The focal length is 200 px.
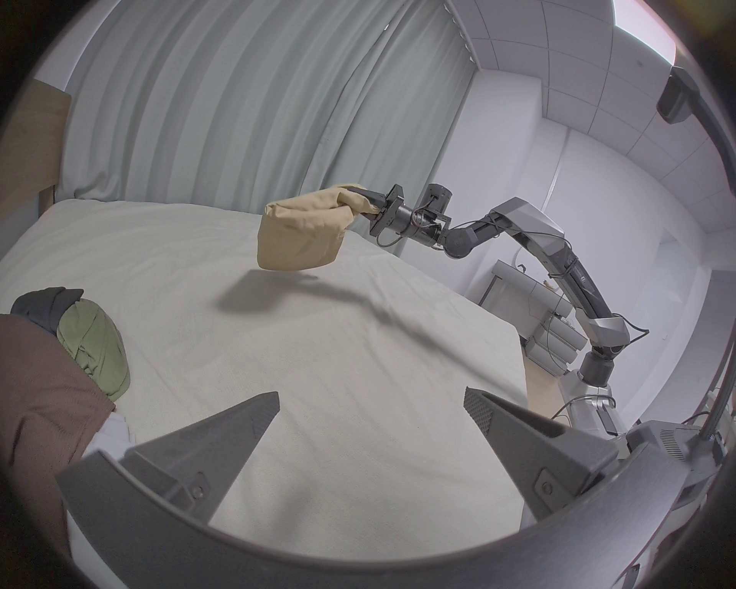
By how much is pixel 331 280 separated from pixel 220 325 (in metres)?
0.347

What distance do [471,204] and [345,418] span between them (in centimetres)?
226.1

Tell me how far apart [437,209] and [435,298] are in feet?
1.656

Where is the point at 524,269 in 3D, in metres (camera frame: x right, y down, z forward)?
(1.964, -0.320, 2.084)

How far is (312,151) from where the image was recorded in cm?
106.2

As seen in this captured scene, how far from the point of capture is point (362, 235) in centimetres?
182.5

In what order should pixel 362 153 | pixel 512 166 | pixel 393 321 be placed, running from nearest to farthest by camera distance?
pixel 393 321 → pixel 362 153 → pixel 512 166

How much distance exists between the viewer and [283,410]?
0.202 m

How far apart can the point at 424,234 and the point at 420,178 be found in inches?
72.67

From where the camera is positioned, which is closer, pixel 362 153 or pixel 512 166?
pixel 362 153

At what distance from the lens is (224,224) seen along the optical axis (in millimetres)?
654

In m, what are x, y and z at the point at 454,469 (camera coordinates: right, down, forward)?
(0.115, 0.230, 0.195)

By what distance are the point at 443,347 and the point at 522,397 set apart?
10.16 inches

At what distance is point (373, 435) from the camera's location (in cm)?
21.6

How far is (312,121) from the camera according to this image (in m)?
0.941

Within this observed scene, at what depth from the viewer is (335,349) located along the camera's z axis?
1.086 ft

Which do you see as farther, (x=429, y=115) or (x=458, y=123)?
(x=458, y=123)

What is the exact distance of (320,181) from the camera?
118.6 cm

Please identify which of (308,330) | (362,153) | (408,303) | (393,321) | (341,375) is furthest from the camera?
(362,153)

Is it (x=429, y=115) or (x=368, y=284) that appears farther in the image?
(x=429, y=115)

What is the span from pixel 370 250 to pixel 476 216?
54.85 inches

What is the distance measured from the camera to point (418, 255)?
2207mm

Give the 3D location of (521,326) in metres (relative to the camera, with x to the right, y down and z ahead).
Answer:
(1.980, 0.406, 2.146)
